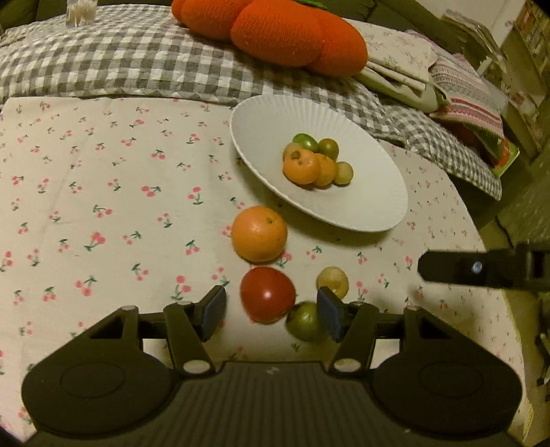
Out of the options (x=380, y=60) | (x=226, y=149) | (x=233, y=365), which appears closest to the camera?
(x=233, y=365)

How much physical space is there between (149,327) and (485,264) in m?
0.163

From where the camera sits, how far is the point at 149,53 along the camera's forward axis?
25.5 cm

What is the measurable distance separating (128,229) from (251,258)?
0.326ft

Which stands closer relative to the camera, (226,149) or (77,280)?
(77,280)

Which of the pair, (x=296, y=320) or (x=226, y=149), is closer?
(x=296, y=320)

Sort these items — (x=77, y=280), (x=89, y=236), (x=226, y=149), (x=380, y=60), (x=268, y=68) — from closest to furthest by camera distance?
(x=77, y=280) < (x=89, y=236) < (x=226, y=149) < (x=268, y=68) < (x=380, y=60)

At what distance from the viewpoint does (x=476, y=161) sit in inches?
22.17

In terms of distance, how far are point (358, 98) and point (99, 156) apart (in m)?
0.418

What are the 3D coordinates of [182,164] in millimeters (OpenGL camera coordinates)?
(-85, 64, -229)

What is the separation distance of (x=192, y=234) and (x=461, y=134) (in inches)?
31.65

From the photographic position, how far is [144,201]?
196 millimetres

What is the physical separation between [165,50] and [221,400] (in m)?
0.382

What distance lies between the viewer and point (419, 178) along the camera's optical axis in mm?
393

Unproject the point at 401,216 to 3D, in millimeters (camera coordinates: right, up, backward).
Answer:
(133, 15, -239)

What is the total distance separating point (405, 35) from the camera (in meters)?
0.492

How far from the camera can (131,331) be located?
0.072 meters

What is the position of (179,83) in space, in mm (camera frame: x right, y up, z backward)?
(-119, 192, -277)

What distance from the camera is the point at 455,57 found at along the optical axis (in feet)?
1.870

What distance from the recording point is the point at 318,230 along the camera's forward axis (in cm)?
23.9

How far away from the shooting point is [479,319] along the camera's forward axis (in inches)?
9.90

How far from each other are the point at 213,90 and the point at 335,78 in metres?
0.234

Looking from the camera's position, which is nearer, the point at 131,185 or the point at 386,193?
the point at 131,185
